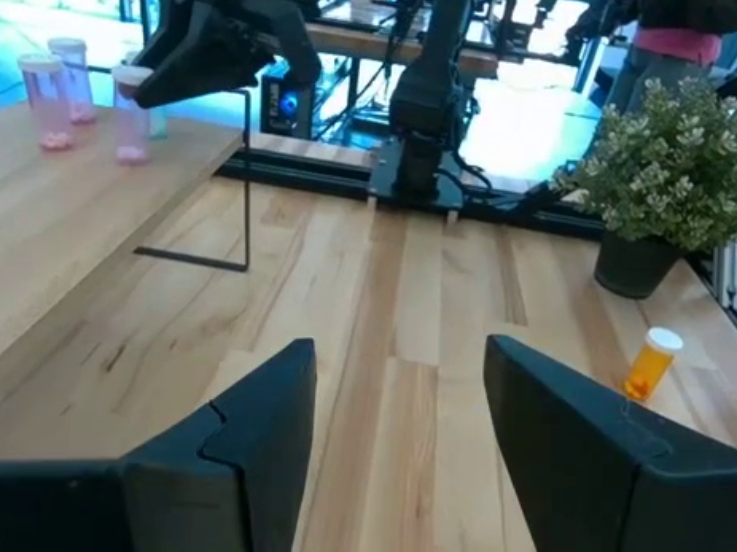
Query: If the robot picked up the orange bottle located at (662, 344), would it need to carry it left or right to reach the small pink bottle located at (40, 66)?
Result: left
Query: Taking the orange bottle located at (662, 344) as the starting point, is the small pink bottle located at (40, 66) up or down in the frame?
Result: up
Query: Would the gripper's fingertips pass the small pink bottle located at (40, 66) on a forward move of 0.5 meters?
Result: yes
